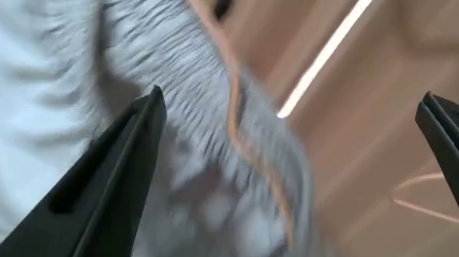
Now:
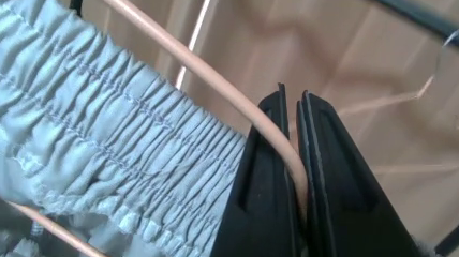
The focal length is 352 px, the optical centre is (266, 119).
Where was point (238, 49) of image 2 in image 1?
[383, 60]
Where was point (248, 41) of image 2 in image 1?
[397, 53]
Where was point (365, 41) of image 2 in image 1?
out of view
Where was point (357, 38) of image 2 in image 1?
out of view
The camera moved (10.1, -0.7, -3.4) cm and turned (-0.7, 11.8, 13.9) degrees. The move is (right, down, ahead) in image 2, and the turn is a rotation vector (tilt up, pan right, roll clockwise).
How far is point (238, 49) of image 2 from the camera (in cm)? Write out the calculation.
Match in image 1: (383, 60)
Lens distortion: small
With the camera's turn undone = (383, 60) rotated by (0.7, -11.8, -13.9) degrees = (290, 41)
Parallax in x = 290 - 238 = 52 px
Pixels from centre = 290 - 266 = 24 px
Depth = (focal length · move right - pixels from centre · move ahead) / parallax = (352 · 10.1 - 24 · (-3.4)) / 52 = (3555.2 - (-81.6)) / 52 = 3636.8 / 52 = 69.9 cm
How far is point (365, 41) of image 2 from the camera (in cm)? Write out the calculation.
Match in image 1: out of view, so can't triangulate
Estimated depth ≈ 59.7 cm
